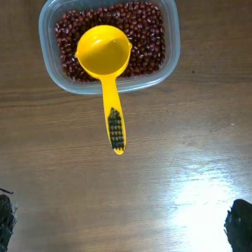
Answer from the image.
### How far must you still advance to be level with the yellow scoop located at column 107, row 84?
19.0 cm

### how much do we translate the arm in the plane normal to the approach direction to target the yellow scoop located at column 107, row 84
1.9 cm to the left, 0.5 cm up

